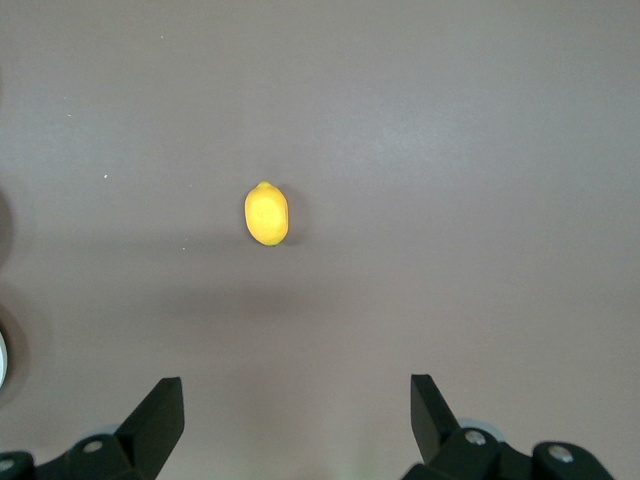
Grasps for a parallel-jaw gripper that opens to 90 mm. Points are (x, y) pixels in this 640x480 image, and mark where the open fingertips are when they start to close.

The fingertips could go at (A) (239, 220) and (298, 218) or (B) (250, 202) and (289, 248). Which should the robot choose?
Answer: A

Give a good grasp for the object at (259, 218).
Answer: [[241, 214], [296, 213]]

